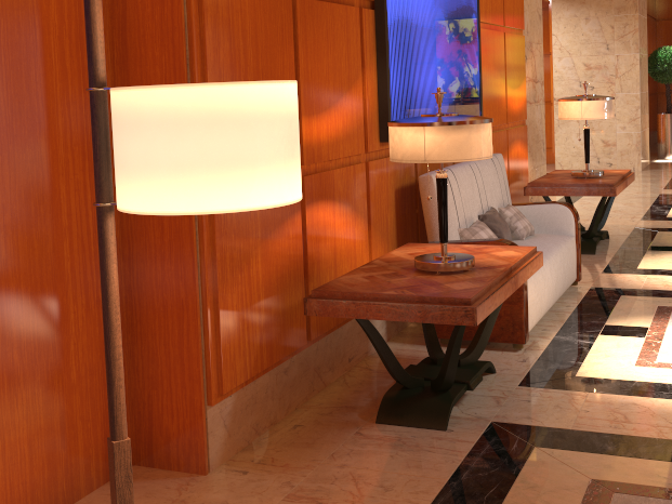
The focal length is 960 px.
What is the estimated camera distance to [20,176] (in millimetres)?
3133

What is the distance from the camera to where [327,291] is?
155 inches

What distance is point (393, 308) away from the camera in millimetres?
3805

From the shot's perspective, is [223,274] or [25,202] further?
[223,274]

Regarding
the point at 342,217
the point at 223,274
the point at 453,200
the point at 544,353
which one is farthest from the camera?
the point at 453,200

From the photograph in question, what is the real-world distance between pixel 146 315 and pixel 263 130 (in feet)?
7.75

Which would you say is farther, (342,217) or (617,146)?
(617,146)

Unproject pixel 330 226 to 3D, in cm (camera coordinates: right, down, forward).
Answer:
(-3, -12, 457)

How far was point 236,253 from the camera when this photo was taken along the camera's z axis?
147 inches

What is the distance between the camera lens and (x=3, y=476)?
3.14 meters

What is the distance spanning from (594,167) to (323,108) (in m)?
11.3

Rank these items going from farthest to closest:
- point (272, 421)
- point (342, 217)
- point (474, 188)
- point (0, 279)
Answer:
point (474, 188)
point (342, 217)
point (272, 421)
point (0, 279)

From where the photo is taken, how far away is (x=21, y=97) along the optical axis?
123 inches

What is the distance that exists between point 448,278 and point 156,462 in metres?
1.40

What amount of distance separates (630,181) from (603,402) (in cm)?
443

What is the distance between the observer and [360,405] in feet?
14.5

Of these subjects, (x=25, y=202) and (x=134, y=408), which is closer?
(x=25, y=202)

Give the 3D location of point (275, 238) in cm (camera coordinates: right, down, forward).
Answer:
(-25, -6, 404)

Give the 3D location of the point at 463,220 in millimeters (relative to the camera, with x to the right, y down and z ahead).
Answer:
(738, -187, 5565)

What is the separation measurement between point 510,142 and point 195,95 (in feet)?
22.4

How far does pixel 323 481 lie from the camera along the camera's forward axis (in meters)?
3.58

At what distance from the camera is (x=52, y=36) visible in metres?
3.24

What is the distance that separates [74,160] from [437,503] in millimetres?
1736
